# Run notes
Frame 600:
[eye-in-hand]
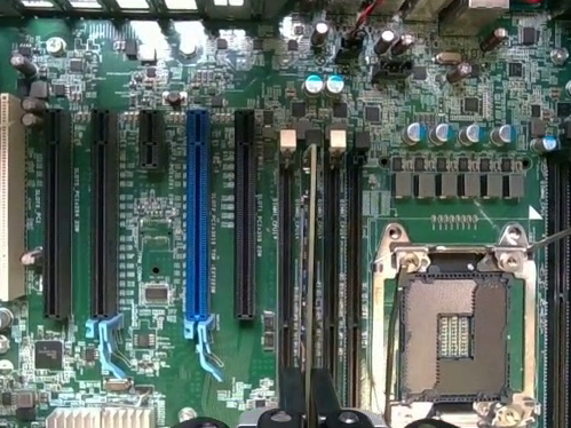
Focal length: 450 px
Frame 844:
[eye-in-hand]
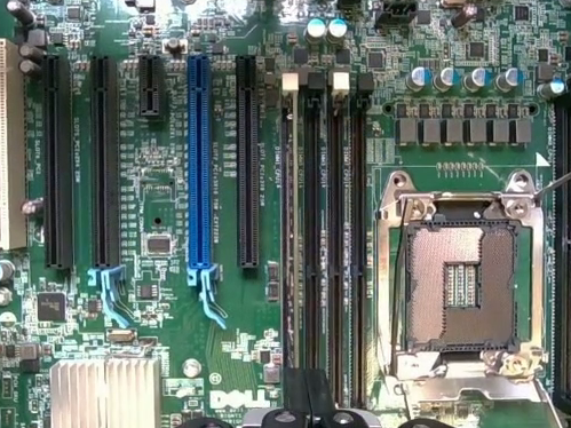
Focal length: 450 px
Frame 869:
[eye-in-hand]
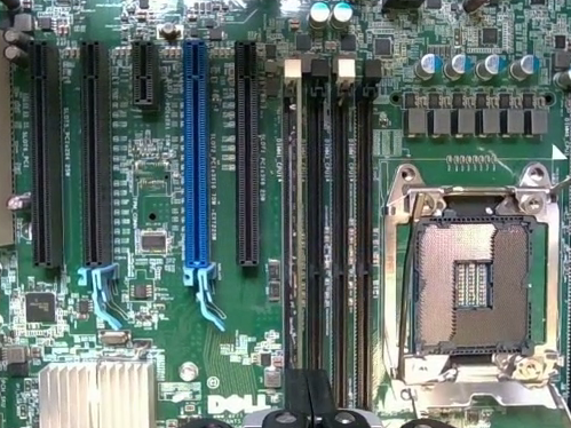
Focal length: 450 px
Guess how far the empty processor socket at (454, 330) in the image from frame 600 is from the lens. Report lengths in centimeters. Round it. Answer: The camera is separated from the empty processor socket at (454, 330) in the image from frame 600 by 21 cm.
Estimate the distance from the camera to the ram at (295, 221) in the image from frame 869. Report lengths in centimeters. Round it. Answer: The camera sees the ram at (295, 221) in the image from frame 869 at a depth of 19 cm.
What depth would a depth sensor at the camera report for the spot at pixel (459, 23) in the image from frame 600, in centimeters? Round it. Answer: The camera depth at the spot at pixel (459, 23) in the image from frame 600 is 20 cm.
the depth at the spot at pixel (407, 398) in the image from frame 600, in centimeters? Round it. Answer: In camera coordinates, the spot at pixel (407, 398) in the image from frame 600 has a depth of 20 cm.
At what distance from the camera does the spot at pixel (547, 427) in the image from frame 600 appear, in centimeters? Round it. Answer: The camera sees the spot at pixel (547, 427) in the image from frame 600 at a depth of 21 cm.
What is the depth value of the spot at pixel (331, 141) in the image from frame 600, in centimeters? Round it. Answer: The spot at pixel (331, 141) in the image from frame 600 sits 19 cm from the camera.
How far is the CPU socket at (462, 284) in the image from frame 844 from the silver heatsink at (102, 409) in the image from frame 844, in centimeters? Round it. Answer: A straight line from the CPU socket at (462, 284) in the image from frame 844 to the silver heatsink at (102, 409) in the image from frame 844 would be 17 cm long.
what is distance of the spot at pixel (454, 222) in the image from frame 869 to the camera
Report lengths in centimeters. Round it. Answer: The z-distance from the camera to the spot at pixel (454, 222) in the image from frame 869 is 19 cm.
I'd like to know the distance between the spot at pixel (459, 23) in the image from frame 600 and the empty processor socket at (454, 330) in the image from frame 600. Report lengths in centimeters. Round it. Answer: Straight-line distance, the spot at pixel (459, 23) in the image from frame 600 to the empty processor socket at (454, 330) in the image from frame 600: 14 cm.
